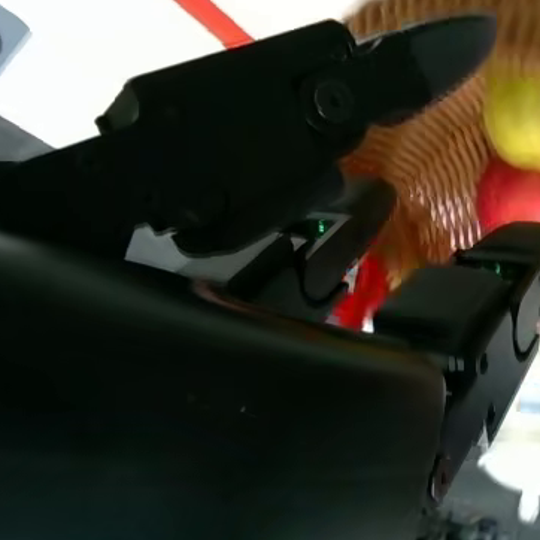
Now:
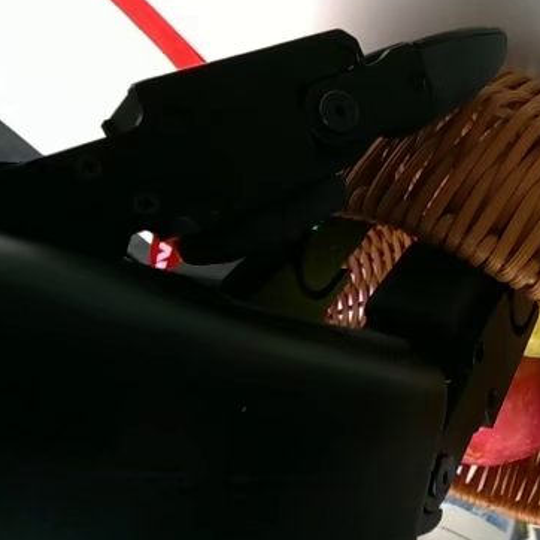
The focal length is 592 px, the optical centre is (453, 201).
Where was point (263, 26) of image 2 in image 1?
out of view
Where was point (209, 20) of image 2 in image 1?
[260, 5]
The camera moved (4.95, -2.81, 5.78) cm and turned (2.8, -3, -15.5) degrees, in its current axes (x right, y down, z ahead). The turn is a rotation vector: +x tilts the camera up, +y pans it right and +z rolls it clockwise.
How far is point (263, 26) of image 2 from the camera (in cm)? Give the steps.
In image 1: out of view, so can't triangulate
Depth ~ 23.8 cm
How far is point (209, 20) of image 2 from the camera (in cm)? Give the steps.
In image 1: (260, 5)
Lens distortion: small
With the camera's turn undone = (260, 5) rotated by (-2.8, 3, 15.5) degrees = (350, 0)
Disparity in x = 350 - 209 = 141 px
Pixels from centre = 350 - 453 = -103 px
Depth = (focal length * move right - pixels from centre * move ahead) / disparity = (592 * 4.95 - (-103) * 5.78) / 141 = (2930.4 - (-595.34)) / 141 = 3525.74 / 141 = 25.0 cm
